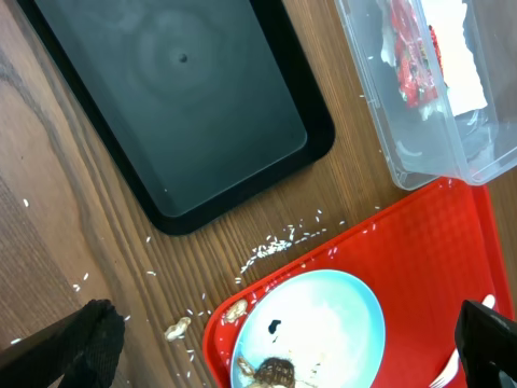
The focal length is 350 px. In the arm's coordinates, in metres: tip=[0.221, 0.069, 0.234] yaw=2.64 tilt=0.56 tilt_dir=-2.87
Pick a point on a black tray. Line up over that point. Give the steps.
Black tray: at (186, 71)
Going straight down, the gripper lands at: (176, 211)
Gap right in the picture ~ 0.010 m
Gap up in the picture ~ 0.127 m
Picture right, in the arm's axes = (cos(yaw), sin(yaw)) = (cos(2.64), sin(2.64)) = (-0.877, 0.481)
Picture up, in the arm's axes = (-sin(yaw), cos(yaw)) = (-0.481, -0.877)
Move = gap right * picture right + gap up * picture up = 0.010 * (-0.877, 0.481) + 0.127 * (-0.481, -0.877) = (-0.070, -0.107) m
Target = tip + move = (0.221, 0.069) + (-0.070, -0.107) = (0.151, -0.038) m
Distance to move = sqrt((-0.070)**2 + (-0.107)**2) = 0.128 m
Lined up before moving (within 0.02 m)? 0.128 >= 0.02, so no
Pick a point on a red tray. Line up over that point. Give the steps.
Red tray: at (421, 251)
Going straight down, the gripper lands at: (176, 211)
Gap right in the picture ~ 0.300 m
Gap up in the picture ~ -0.064 m
Picture right, in the arm's axes = (cos(yaw), sin(yaw)) = (cos(2.64), sin(2.64)) = (-0.877, 0.481)
Picture up, in the arm's axes = (-sin(yaw), cos(yaw)) = (-0.481, -0.877)
Move = gap right * picture right + gap up * picture up = 0.300 * (-0.877, 0.481) + (-0.064) * (-0.481, -0.877) = (-0.232, 0.200) m
Target = tip + move = (0.221, 0.069) + (-0.232, 0.200) = (-0.011, 0.269) m
Distance to move = sqrt((-0.232)**2 + 0.200**2) = 0.306 m
Lined up before moving (within 0.02 m)? 0.306 >= 0.02, so no
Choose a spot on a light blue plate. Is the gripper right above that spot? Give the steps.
Light blue plate: at (323, 303)
Going straight down, the gripper lands at: (176, 211)
Gap right in the picture ~ 0.153 m
Gap up in the picture ~ -0.107 m
Picture right, in the arm's axes = (cos(yaw), sin(yaw)) = (cos(2.64), sin(2.64)) = (-0.877, 0.481)
Picture up, in the arm's axes = (-sin(yaw), cos(yaw)) = (-0.481, -0.877)
Move = gap right * picture right + gap up * picture up = 0.153 * (-0.877, 0.481) + (-0.107) * (-0.481, -0.877) = (-0.083, 0.167) m
Target = tip + move = (0.221, 0.069) + (-0.083, 0.167) = (0.138, 0.236) m
Distance to move = sqrt((-0.083)**2 + 0.167**2) = 0.186 m
Lined up (within 0.02 m)? 0.186 >= 0.02, so no
